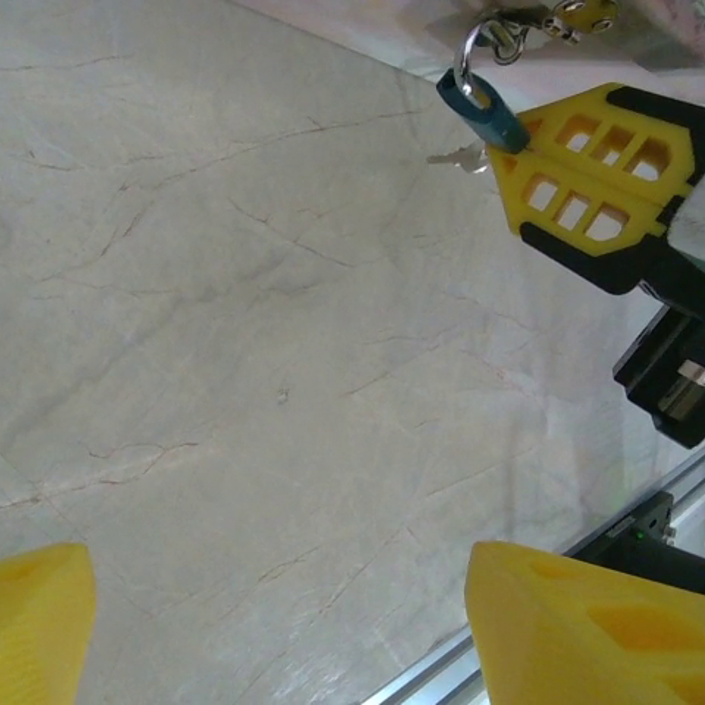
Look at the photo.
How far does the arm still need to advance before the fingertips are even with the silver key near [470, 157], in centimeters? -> About 19.5 centimeters.
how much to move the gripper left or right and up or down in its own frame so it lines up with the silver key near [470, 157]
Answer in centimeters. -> 8.5 centimeters right, 3.9 centimeters up.
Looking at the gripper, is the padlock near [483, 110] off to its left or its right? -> Right.
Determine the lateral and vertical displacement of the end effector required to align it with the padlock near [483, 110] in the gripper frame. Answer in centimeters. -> 6.0 centimeters right, 6.3 centimeters up.
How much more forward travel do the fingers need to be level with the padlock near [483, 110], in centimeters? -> About 11.2 centimeters.
